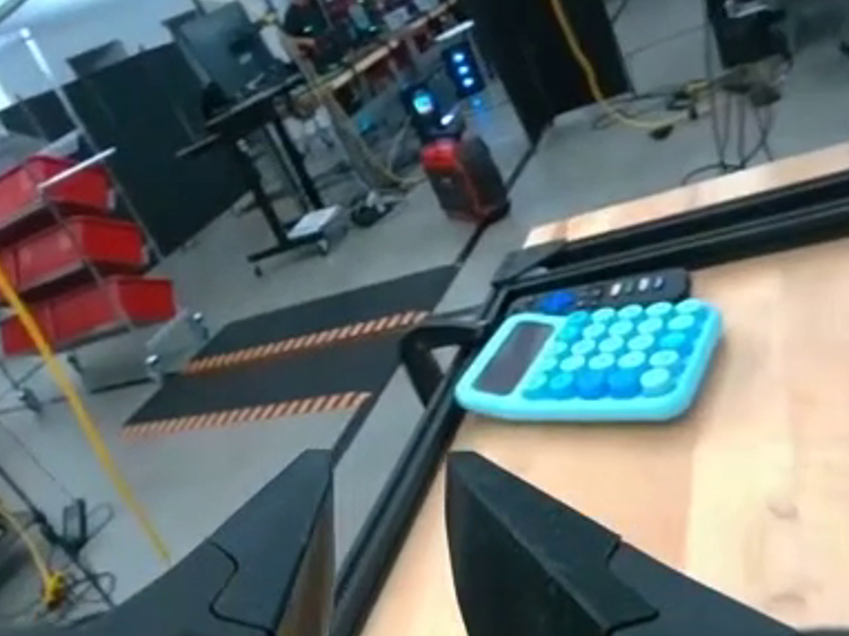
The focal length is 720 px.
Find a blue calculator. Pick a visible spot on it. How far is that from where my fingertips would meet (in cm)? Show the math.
Where the fingertips would meet: at (403, 480), depth: about 11.0 cm
Blue calculator: at (605, 365), depth: about 44.7 cm
Ahead = object depth - fingertip depth = 44.7 - 11.0 = 33.7 cm
Right of the fingertips: about 15.7 cm
Down from the fingertips: about -1.2 cm
Total distance = sqrt(ahead^2 + right^2 + down^2) = sqrt(33.7^2 + 15.7^2 + (-1.2)^2) = 37.2 cm
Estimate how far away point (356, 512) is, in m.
1.947
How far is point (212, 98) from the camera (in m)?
4.215
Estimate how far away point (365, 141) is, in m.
4.870
